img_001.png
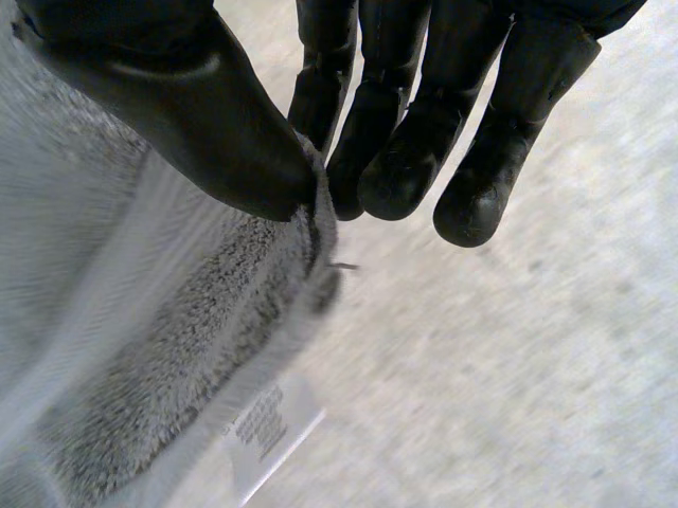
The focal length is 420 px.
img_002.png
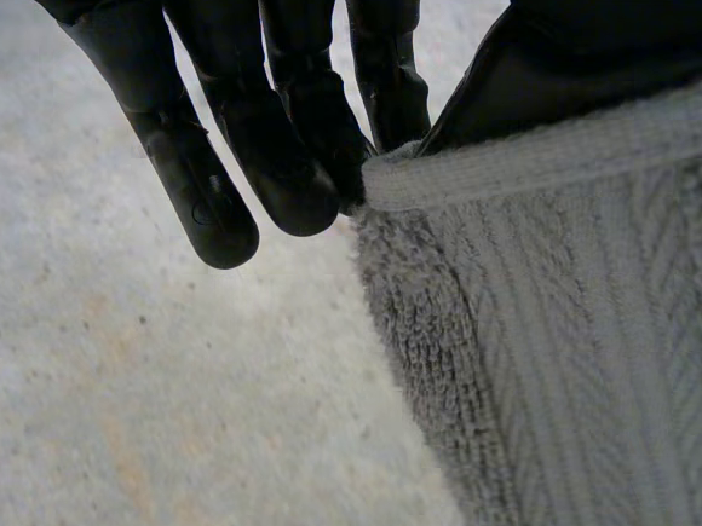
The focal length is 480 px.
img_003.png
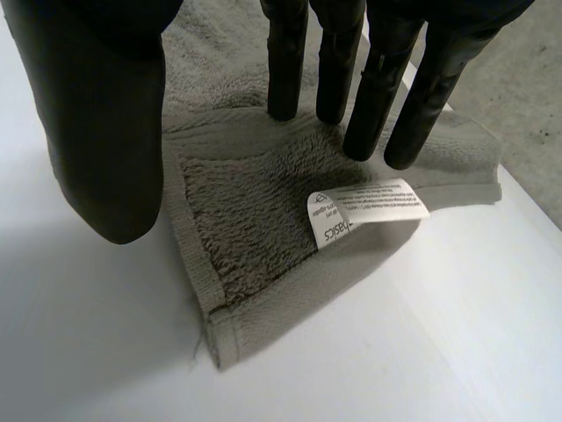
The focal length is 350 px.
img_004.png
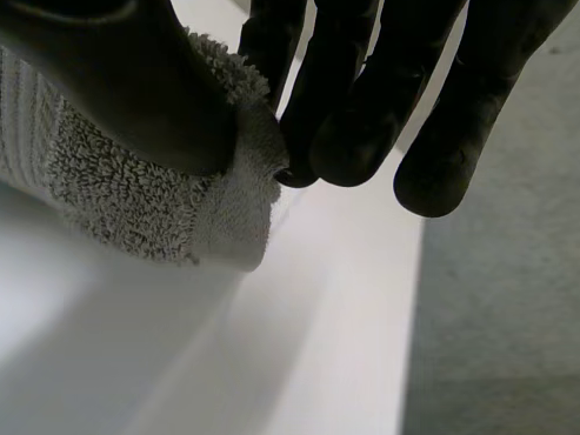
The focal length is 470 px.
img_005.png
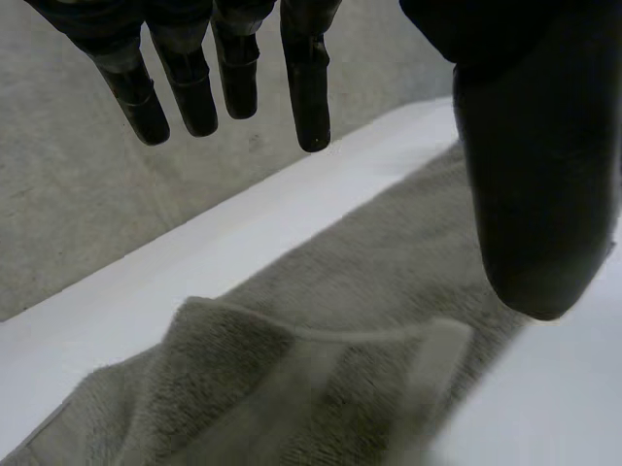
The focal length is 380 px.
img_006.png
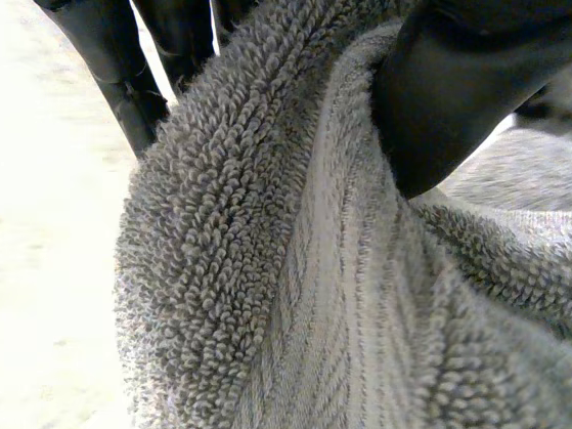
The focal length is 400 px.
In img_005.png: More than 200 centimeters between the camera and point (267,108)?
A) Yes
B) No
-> B)
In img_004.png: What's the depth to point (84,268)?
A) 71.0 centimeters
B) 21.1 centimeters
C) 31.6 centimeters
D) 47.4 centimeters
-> B)
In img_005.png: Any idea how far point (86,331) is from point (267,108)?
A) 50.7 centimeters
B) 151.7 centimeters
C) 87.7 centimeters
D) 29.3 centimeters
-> A)
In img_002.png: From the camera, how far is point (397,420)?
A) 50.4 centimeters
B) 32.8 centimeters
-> A)
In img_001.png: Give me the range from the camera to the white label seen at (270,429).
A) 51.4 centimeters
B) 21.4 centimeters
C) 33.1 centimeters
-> A)
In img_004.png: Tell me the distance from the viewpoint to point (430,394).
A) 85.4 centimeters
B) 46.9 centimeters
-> A)
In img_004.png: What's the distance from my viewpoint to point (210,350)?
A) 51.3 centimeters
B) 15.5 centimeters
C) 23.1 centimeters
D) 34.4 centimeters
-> C)
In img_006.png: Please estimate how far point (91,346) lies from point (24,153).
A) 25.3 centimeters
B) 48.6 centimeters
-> A)
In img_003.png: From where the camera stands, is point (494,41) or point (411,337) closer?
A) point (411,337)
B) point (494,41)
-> A)
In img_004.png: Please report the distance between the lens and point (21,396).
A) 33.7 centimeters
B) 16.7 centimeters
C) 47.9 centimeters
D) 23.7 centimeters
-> B)
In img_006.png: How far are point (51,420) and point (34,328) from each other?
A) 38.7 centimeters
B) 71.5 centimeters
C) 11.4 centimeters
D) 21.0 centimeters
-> C)
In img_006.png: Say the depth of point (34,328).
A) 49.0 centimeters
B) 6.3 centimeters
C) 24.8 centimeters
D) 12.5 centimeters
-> A)
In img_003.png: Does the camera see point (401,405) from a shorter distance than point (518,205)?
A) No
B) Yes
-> B)
